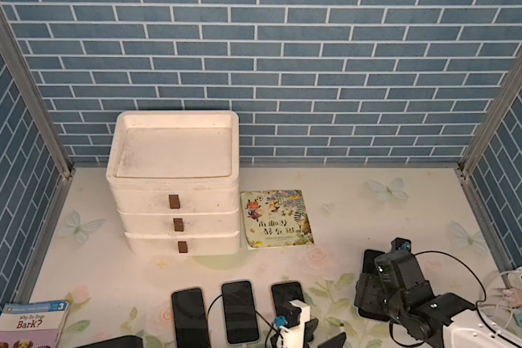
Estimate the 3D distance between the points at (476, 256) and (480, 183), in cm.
27.7
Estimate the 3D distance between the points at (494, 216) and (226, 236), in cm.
75.0
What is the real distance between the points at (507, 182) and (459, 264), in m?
0.45
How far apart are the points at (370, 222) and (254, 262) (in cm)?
33.1
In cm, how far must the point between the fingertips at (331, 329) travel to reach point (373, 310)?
9.7
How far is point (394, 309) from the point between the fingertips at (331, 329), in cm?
12.1
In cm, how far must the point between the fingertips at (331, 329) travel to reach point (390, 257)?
17.3
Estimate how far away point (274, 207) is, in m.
1.13
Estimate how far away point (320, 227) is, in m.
1.11
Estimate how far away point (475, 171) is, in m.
1.25
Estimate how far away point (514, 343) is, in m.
0.53
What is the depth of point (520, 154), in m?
1.04
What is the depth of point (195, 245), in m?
1.00
